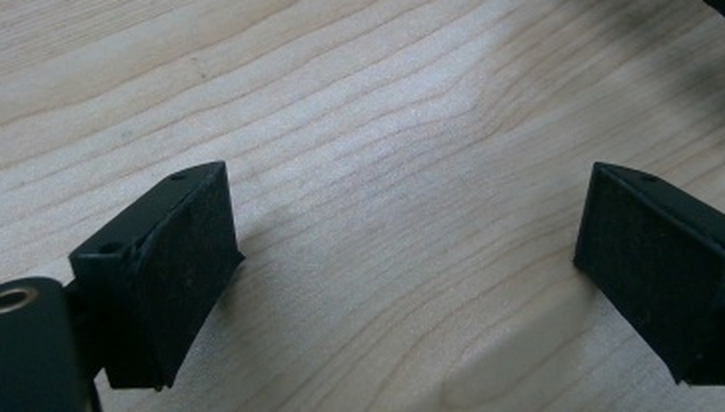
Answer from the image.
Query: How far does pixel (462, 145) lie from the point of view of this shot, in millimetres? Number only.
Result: 139
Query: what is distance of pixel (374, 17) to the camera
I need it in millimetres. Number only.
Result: 155
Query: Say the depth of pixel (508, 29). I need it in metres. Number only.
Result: 0.15
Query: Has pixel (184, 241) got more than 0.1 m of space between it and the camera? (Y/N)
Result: N
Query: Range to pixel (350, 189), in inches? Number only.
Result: 5
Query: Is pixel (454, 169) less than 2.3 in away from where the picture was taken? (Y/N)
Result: N
